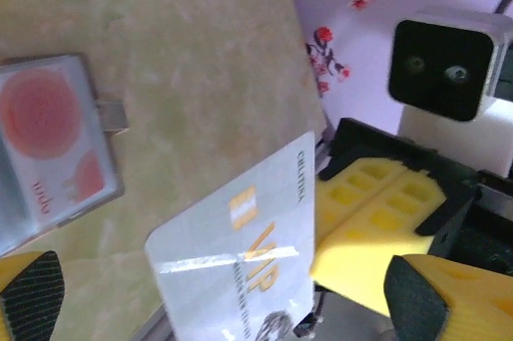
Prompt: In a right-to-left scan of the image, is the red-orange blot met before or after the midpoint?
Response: after

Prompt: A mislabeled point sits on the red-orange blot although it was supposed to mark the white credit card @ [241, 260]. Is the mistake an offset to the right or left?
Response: left

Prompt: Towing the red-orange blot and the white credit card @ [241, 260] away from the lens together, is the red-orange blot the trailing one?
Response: no

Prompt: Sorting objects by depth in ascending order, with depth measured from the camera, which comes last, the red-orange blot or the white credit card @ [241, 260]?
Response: the red-orange blot

